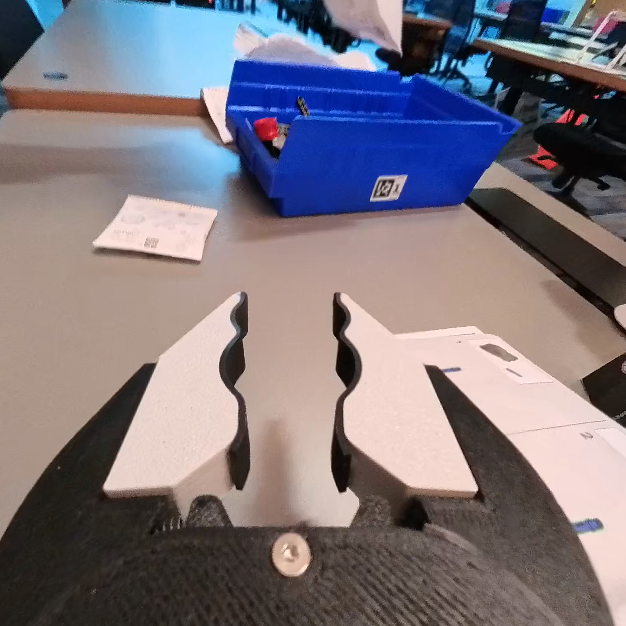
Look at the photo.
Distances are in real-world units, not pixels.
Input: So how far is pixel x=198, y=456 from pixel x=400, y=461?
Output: 4.1 centimeters
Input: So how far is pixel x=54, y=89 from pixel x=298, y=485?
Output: 63.3 centimeters
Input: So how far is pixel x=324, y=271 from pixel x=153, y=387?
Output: 24.7 centimeters
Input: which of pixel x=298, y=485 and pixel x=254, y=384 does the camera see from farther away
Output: pixel x=254, y=384
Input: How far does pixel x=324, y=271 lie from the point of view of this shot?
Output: 31.6 centimeters
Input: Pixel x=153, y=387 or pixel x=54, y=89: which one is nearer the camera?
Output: pixel x=153, y=387
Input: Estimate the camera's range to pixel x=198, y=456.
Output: 6.5 centimeters
